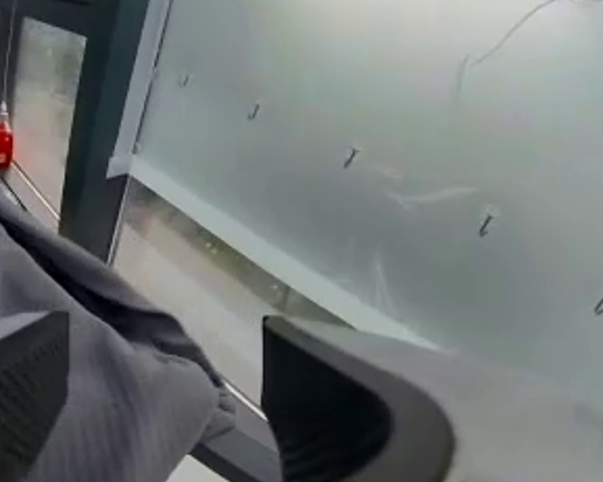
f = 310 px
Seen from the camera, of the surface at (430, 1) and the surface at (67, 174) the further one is the surface at (67, 174).
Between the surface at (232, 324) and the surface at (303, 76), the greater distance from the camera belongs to the surface at (232, 324).
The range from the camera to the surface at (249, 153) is 0.476 metres.
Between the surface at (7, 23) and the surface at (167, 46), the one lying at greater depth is the surface at (7, 23).
